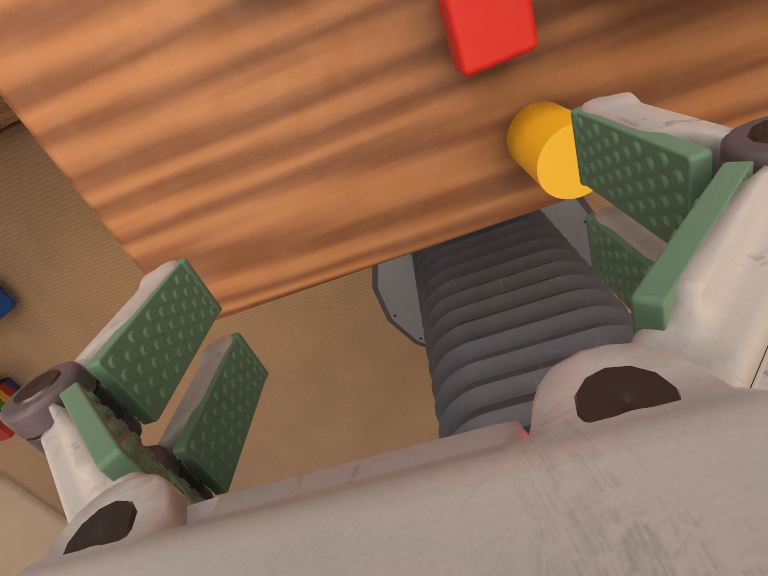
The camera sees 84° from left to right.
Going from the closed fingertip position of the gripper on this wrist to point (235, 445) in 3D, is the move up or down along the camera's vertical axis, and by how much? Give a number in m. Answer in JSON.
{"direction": "down", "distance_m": 0.052}

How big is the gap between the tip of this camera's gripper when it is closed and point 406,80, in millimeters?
306

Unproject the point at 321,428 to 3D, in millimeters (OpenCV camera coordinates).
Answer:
(-267, 599, 1813)

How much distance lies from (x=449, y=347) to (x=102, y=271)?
1272 mm

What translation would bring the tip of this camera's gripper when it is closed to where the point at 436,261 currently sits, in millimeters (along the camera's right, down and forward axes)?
(102, -46, 720)

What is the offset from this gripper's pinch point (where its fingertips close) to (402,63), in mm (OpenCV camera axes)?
(13, -189, 242)

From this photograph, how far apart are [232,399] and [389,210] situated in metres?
0.34

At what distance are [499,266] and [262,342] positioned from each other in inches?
42.32

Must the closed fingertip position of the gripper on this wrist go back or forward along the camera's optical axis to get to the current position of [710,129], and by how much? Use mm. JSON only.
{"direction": "back", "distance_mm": 57}

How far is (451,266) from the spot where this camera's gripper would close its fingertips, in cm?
68.9

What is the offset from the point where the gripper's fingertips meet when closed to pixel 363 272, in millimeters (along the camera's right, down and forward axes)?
(-71, -44, 1278)

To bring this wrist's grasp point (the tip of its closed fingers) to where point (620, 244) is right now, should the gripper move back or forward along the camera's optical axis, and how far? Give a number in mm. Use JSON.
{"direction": "back", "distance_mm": 24}

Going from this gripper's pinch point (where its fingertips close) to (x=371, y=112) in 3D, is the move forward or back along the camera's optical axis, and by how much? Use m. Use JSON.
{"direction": "forward", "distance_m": 0.263}

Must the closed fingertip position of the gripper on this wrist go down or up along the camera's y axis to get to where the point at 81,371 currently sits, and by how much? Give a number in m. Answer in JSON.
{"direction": "down", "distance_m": 0.025}

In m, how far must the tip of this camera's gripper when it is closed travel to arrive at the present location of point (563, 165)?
0.26

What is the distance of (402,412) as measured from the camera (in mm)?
1769

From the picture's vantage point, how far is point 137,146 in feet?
1.33

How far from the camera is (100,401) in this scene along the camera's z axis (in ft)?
0.29

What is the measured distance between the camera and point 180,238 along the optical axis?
456 mm

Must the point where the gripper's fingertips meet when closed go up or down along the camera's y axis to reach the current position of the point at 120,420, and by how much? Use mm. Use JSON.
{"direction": "down", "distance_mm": 34}
